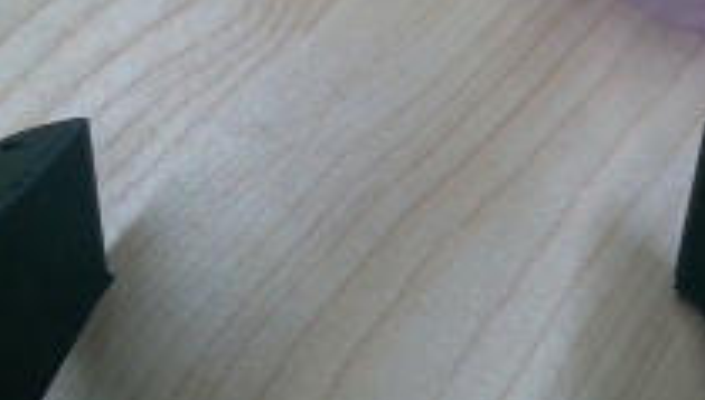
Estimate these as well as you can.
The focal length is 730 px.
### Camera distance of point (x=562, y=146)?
Roughly 4.3 in.

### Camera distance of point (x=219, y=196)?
Roughly 4.1 in.

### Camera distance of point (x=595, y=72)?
Roughly 4.5 in.

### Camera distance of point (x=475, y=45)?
Roughly 4.6 in.

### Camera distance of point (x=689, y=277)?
Roughly 3.9 in.

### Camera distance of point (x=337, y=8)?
Roughly 4.6 in.

